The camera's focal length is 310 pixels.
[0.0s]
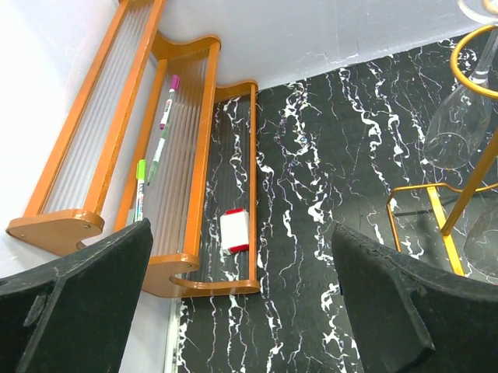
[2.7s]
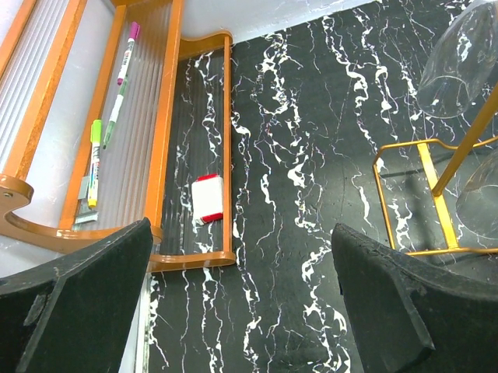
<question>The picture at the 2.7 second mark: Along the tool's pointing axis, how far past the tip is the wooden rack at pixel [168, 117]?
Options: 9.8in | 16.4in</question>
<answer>9.8in</answer>
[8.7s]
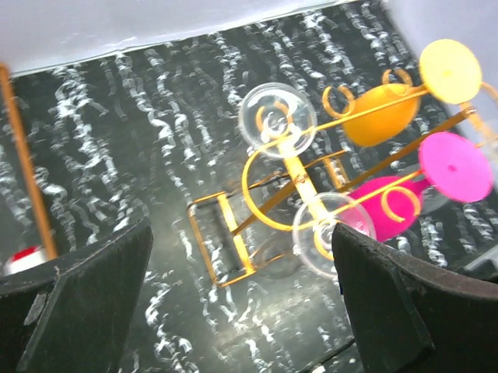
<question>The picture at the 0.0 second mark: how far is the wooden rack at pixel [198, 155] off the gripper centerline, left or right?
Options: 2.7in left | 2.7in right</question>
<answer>2.7in left</answer>
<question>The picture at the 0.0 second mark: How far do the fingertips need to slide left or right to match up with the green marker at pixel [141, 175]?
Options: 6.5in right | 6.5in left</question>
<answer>6.5in left</answer>
